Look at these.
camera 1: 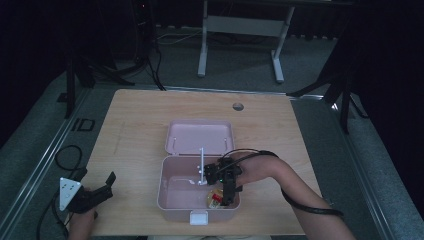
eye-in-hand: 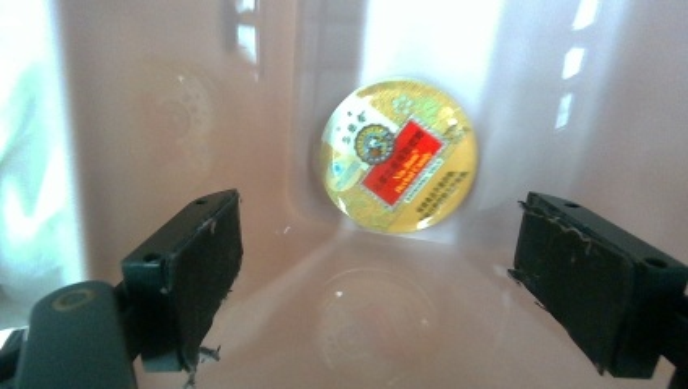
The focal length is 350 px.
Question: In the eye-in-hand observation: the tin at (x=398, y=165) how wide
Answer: About 2.7 inches.

